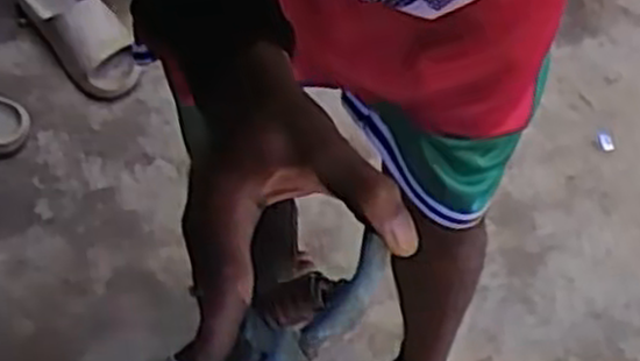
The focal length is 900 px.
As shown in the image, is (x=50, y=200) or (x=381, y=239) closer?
(x=381, y=239)

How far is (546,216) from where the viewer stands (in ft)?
5.046

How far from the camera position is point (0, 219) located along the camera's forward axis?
143.2 centimetres

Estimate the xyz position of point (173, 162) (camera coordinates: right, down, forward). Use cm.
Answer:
(-24.4, -3.0, 150.6)

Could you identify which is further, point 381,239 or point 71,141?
point 71,141

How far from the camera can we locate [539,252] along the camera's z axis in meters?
1.495

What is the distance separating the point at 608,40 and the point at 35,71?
42.37 inches

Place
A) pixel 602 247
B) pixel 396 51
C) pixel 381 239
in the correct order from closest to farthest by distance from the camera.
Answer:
1. pixel 381 239
2. pixel 396 51
3. pixel 602 247

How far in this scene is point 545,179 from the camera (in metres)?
1.581

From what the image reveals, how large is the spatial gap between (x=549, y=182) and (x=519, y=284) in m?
0.218

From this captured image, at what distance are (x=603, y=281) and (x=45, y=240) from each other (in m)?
0.900

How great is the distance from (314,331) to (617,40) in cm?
155.8

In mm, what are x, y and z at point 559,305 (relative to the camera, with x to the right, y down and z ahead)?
(379, 199, 1441)

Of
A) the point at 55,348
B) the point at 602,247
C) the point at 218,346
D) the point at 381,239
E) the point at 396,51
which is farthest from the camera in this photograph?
the point at 602,247

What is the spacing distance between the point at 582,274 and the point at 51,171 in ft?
2.917

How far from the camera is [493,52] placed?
0.708 metres

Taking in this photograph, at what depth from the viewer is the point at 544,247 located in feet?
4.934

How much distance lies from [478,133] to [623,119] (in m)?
0.967

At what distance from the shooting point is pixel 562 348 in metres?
1.399

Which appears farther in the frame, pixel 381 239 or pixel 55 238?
pixel 55 238

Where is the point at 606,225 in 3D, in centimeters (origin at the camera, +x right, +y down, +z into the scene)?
(48.5, 7.6, 154.6)

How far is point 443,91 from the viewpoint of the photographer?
71.9 cm

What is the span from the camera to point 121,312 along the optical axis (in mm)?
1348
